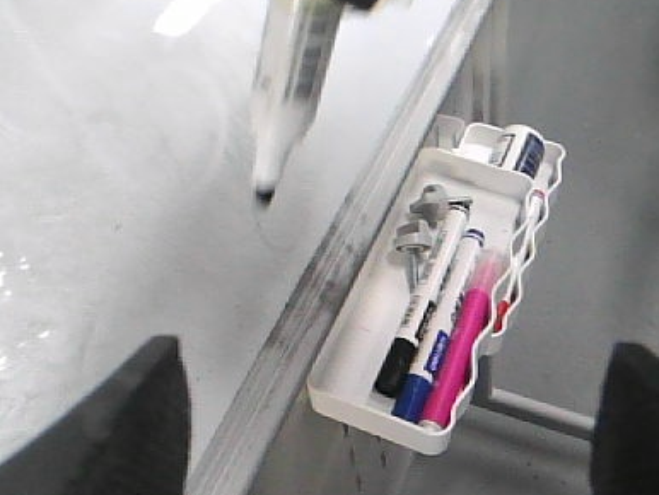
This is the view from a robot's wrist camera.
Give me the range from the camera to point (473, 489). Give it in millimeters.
1171mm, roughly.

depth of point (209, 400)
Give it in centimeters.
29.7cm.

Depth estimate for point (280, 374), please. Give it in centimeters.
Point (280, 374) sits about 31.3cm away.

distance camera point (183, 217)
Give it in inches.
Looks like 12.0in.

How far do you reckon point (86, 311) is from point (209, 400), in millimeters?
Straight line: 52mm.

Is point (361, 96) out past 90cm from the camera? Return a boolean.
False

